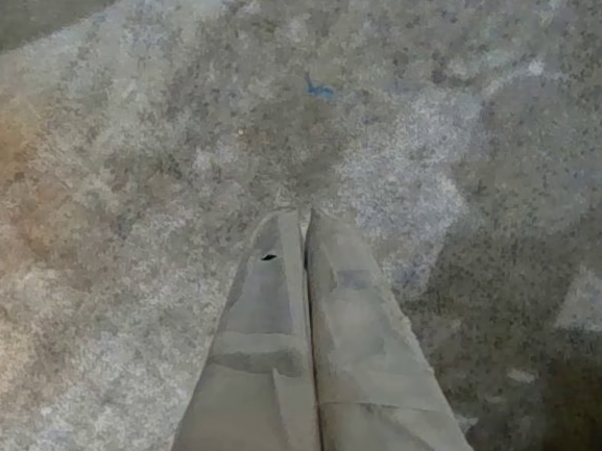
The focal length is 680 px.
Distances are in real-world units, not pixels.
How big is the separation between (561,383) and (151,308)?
0.334 meters

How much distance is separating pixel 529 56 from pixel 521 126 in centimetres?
5.1

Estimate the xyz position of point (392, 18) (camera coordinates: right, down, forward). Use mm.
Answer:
(65, -152, 516)

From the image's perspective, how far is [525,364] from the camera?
552mm

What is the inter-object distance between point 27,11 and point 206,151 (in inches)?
6.71

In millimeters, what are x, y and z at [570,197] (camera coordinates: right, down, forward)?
(202, -20, 538)

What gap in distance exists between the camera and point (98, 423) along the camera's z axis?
0.539 m

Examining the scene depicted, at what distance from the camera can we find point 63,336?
0.530m

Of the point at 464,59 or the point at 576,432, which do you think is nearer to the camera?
the point at 464,59

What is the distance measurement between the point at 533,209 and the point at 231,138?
0.783ft

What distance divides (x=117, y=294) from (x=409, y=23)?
1.000 feet

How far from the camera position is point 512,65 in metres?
0.525

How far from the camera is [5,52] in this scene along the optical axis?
0.503 meters

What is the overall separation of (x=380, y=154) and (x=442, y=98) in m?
0.062

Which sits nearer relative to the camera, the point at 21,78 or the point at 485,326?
the point at 21,78

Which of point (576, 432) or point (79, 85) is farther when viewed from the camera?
point (576, 432)

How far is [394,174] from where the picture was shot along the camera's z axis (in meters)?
0.530

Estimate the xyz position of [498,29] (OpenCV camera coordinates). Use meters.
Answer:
(0.142, -0.143, 0.521)

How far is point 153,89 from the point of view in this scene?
512 millimetres

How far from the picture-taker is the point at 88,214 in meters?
0.520

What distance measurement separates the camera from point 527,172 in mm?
535
